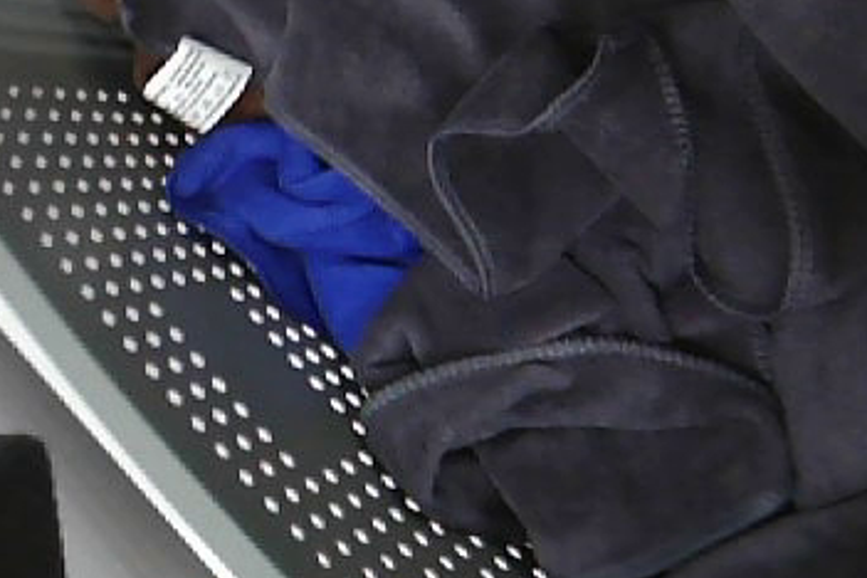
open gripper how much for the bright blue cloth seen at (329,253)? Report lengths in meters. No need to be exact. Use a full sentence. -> The width of the bright blue cloth seen at (329,253) is 0.04 m.
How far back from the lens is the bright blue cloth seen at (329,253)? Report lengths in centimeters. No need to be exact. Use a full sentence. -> In this image, the depth of the bright blue cloth seen at (329,253) is roughly 41 cm.
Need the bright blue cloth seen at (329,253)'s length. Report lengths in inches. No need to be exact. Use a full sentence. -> The object referred to as the bright blue cloth seen at (329,253) is roughly 3 in long.
